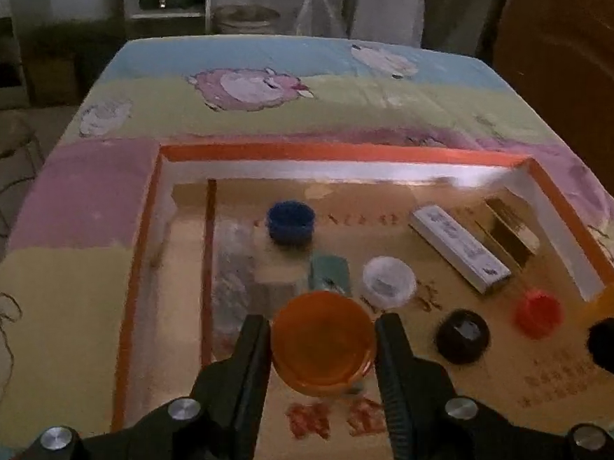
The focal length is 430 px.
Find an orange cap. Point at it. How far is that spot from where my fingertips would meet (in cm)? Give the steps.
Where the fingertips would meet: pixel (323, 327), depth ≈ 13.1 cm
Orange cap: pixel (323, 346), depth ≈ 11.4 cm
Forward = object depth − fingertip depth = 11.4 − 13.1 = -1.7 cm
Right of the fingertips ≈ 0.0 cm
Down from the fingertips ≈ 0.1 cm
Total distance = √(forward² + right² + down²) = √((-1.7)² + 0.0² + 0.1²) = 1.7 cm
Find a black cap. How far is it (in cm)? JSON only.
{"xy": [463, 336], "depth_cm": 21.5}
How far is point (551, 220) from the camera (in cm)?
30.6
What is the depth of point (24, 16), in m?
1.31
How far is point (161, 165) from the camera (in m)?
0.28
